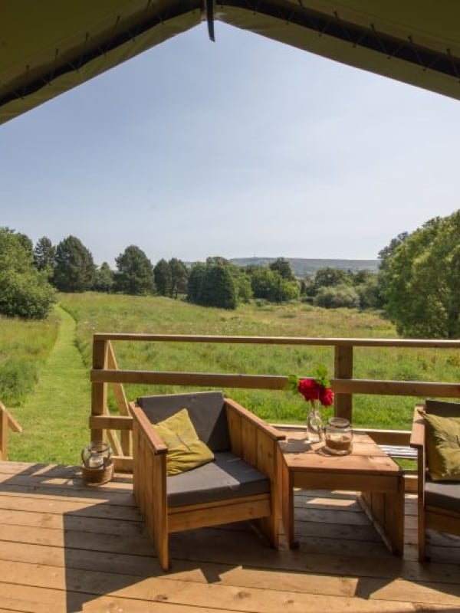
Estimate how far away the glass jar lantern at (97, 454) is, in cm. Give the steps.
Edge pixels: (81, 456), (111, 456)
True size ≈ 21.3 cm
Apparent size = 111 − 81 = 30 px
Focal length ≈ 420 px
Distance from the camera = focal length × true size / apparent size = 420 × 21.3 / 30 = 298.2 cm
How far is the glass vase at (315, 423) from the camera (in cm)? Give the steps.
Edge pixels: (314, 402), (316, 443)
True size ≈ 25.3 cm
Apparent size = √((316 − 314)² + (443 − 402)²) = 41 px
Distance from the camera = focal length × true size / apparent size = 420 × 25.3 / 41 = 259.2 cm
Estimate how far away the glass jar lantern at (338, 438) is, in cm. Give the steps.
Edge pixels: (338, 417), (338, 455)
True size ≈ 21.4 cm
Apparent size = 455 − 417 = 38 px
Distance from the camera = focal length × true size / apparent size = 420 × 21.4 / 38 = 236.5 cm
